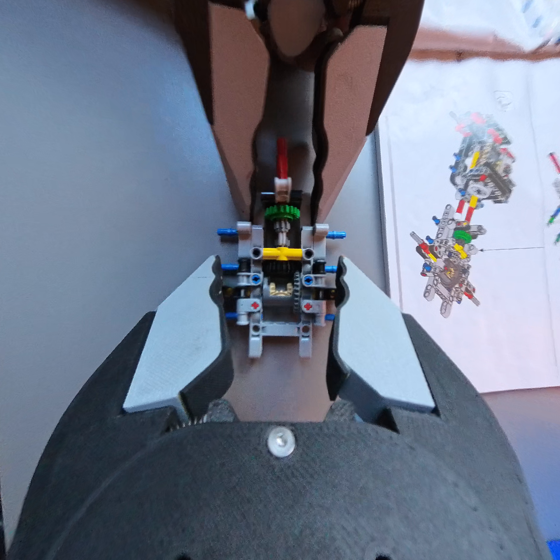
1. Looking at this photo, what's the depth of point (334, 128)? Tell me briefly.
It's about 12.0 cm away.
2. Looking at this photo, what's the depth of point (158, 323)? Tell me briefly.
It's about 8.5 cm away.
3. Looking at this photo, what's the depth of point (386, 263)? Tell me briefly.
It's about 17.4 cm away.
4. Looking at this photo, what's the depth of point (291, 384)? Tell me briefly.
It's about 16.7 cm away.
5. Looking at this photo, what's the depth of point (551, 430)? Tell me briefly.
It's about 17.8 cm away.
6. Looking at this photo, what's the depth of point (56, 407)? Tell me briefly.
It's about 15.4 cm away.
